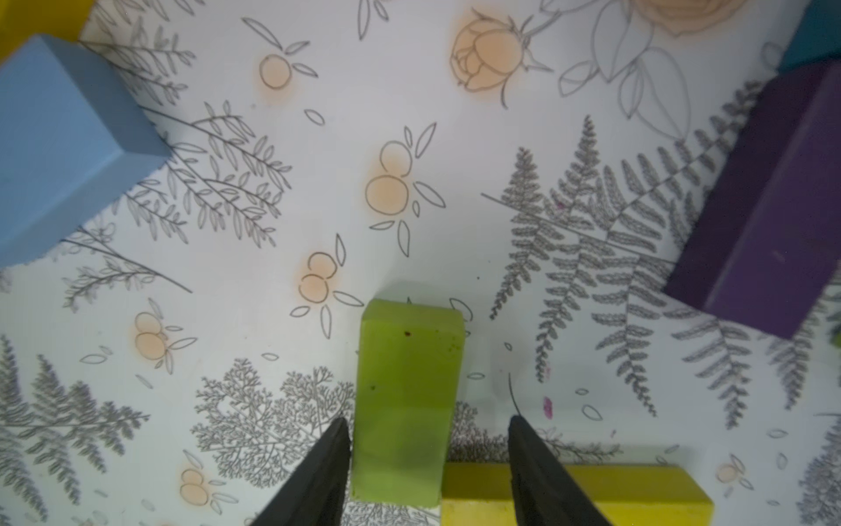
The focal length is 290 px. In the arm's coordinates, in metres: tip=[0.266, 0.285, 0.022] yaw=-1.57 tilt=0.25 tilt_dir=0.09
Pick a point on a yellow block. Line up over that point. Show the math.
Yellow block: at (641, 495)
Where the gripper would land: (426, 433)
Error right in the image ≈ 0.071 m
Error up in the image ≈ -0.021 m
Image right, in the arm's axes = (cos(yaw), sin(yaw)) = (cos(-1.57), sin(-1.57)) = (0.001, -1.000)
Image up, in the arm's axes = (-sin(yaw), cos(yaw)) = (1.000, 0.001)
Move = error right * image right + error up * image up = 0.071 * (0.001, -1.000) + (-0.021) * (1.000, 0.001) = (-0.021, -0.071) m
New position = tip + move = (0.266, 0.285) + (-0.021, -0.071) = (0.245, 0.214) m
Distance to move = sqrt((-0.021)^2 + (-0.071)^2) = 0.074 m
Lined up before the move (within 0.02 m)? 0.074 >= 0.02, so no
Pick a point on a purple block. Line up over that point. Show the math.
Purple block: at (754, 269)
Where the gripper would land: (426, 433)
Error right in the image ≈ 0.086 m
Error up in the image ≈ 0.053 m
Image right, in the arm's axes = (cos(yaw), sin(yaw)) = (cos(-1.57), sin(-1.57)) = (0.001, -1.000)
Image up, in the arm's axes = (-sin(yaw), cos(yaw)) = (1.000, 0.001)
Move = error right * image right + error up * image up = 0.086 * (0.001, -1.000) + 0.053 * (1.000, 0.001) = (0.053, -0.086) m
New position = tip + move = (0.266, 0.285) + (0.053, -0.086) = (0.319, 0.199) m
Distance to move = sqrt(0.053^2 + (-0.086)^2) = 0.101 m
Lined up before the move (within 0.02 m)? 0.101 >= 0.02, so no
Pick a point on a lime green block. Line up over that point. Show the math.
Lime green block: at (413, 336)
Where the gripper would land: (426, 433)
Error right in the image ≈ -0.004 m
Error up in the image ≈ 0.034 m
Image right, in the arm's axes = (cos(yaw), sin(yaw)) = (cos(-1.57), sin(-1.57)) = (0.001, -1.000)
Image up, in the arm's axes = (-sin(yaw), cos(yaw)) = (1.000, 0.001)
Move = error right * image right + error up * image up = -0.004 * (0.001, -1.000) + 0.034 * (1.000, 0.001) = (0.034, 0.004) m
New position = tip + move = (0.266, 0.285) + (0.034, 0.004) = (0.300, 0.289) m
Distance to move = sqrt(0.034^2 + 0.004^2) = 0.034 m
Lined up before the move (within 0.02 m)? 0.034 >= 0.02, so no
